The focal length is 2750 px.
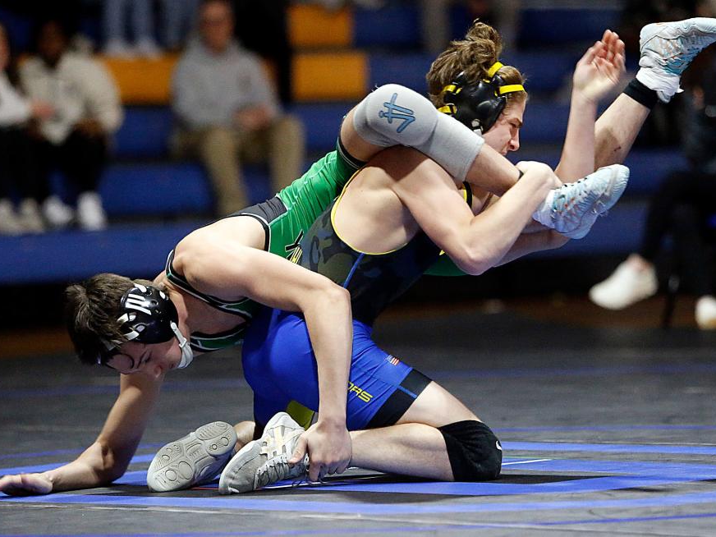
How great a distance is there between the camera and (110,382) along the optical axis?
442 inches

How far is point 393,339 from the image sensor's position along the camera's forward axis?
13.4m

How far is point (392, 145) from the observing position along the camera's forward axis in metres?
6.39

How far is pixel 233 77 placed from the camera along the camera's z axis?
15.9 meters

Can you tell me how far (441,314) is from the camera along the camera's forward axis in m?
15.8

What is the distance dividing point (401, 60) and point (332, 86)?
481 millimetres

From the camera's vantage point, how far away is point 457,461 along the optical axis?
20.8ft

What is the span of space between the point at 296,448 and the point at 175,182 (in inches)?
385

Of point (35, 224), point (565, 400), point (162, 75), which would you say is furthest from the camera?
point (162, 75)

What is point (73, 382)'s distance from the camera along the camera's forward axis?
440 inches

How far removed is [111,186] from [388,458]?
936 cm

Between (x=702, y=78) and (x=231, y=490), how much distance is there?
811 centimetres

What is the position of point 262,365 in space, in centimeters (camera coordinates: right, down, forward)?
(-23, 23, 655)

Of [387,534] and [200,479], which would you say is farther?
[200,479]

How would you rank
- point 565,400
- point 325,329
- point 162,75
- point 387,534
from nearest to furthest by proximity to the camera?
point 387,534 → point 325,329 → point 565,400 → point 162,75

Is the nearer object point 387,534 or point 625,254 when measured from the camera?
point 387,534

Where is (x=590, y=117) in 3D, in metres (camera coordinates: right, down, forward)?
(0.58, -0.38, 6.90)

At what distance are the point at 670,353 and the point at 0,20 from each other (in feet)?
19.6

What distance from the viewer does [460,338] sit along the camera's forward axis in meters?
13.3

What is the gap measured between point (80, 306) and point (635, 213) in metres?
10.9

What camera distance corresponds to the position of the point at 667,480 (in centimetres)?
607

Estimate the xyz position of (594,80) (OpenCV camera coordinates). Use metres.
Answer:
(0.60, -0.48, 6.93)

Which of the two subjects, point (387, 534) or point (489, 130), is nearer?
point (387, 534)
